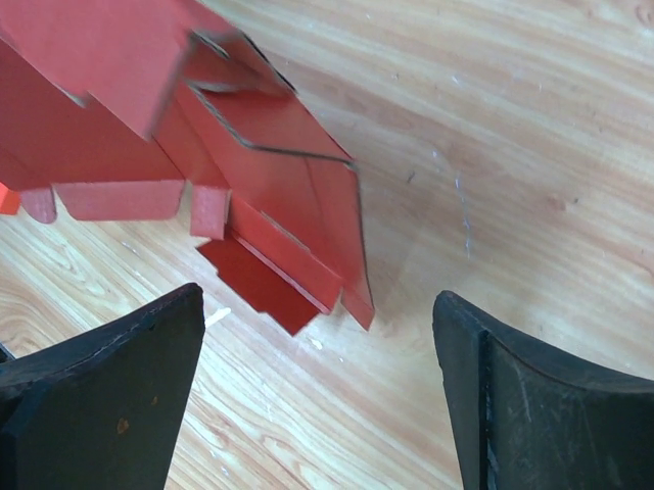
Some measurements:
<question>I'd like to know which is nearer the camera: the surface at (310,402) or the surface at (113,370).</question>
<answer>the surface at (113,370)</answer>
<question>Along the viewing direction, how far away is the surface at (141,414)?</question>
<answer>0.103 m</answer>
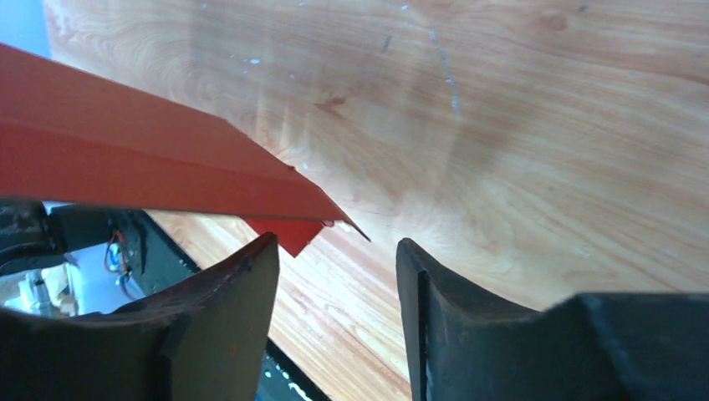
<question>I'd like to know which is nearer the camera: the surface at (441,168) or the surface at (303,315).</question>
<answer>the surface at (441,168)</answer>
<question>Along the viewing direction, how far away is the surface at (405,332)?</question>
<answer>0.119 m</answer>
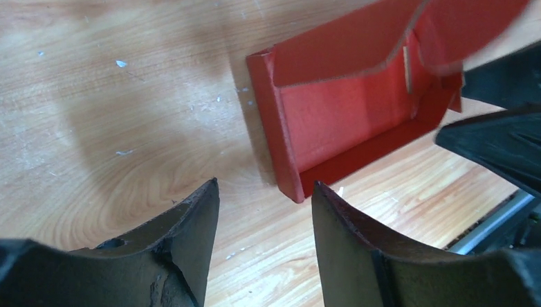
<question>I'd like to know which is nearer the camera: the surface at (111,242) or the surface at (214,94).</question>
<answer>the surface at (111,242)</answer>
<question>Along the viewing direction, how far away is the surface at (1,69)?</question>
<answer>0.111 m</answer>
